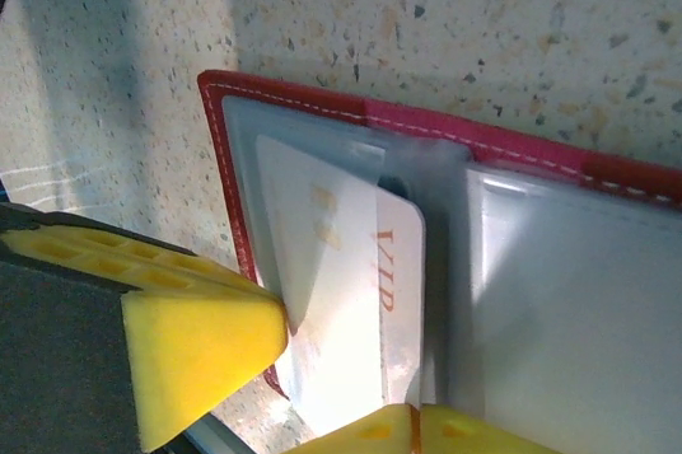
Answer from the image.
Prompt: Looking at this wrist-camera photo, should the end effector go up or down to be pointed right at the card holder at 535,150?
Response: Up

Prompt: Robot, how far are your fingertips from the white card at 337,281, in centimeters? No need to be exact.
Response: 4cm

